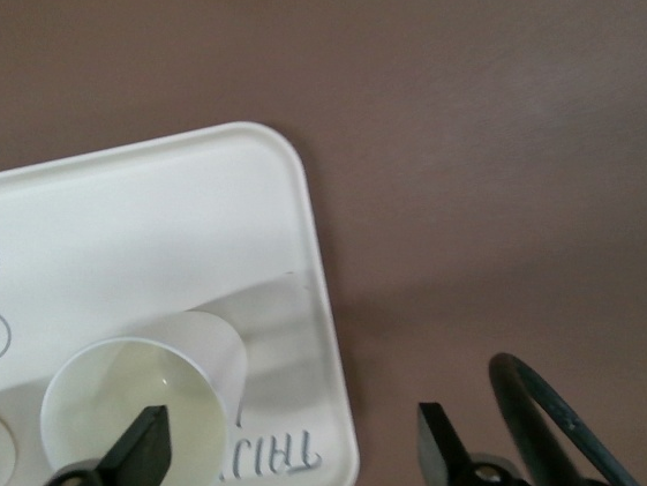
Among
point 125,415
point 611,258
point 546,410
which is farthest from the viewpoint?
point 611,258

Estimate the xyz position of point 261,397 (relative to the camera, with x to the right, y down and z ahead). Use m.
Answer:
(-0.036, 0.089, 0.255)

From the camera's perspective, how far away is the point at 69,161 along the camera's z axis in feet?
0.782

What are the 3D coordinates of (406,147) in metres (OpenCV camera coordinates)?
(0.045, -0.052, 0.242)

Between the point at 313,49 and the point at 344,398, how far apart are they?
191mm

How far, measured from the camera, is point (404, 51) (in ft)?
0.779

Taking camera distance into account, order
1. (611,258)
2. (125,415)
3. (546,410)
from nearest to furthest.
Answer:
(546,410)
(125,415)
(611,258)

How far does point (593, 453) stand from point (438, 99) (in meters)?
0.176

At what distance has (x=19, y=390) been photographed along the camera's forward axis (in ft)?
0.849

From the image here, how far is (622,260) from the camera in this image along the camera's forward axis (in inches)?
9.53

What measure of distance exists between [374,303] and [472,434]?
0.314 ft

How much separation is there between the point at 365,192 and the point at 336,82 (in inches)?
2.39

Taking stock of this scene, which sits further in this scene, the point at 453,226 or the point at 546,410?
the point at 453,226

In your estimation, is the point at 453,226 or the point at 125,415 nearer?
the point at 125,415

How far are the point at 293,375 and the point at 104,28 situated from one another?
0.218 meters

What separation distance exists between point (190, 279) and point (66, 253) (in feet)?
0.238

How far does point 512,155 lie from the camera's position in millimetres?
240

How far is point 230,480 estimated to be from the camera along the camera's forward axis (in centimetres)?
26.2

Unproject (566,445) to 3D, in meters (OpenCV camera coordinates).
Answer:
(0.116, 0.097, 0.210)

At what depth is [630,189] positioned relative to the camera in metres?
0.239

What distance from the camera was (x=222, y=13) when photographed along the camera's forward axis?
23.9 cm

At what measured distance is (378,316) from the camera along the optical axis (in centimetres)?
25.1
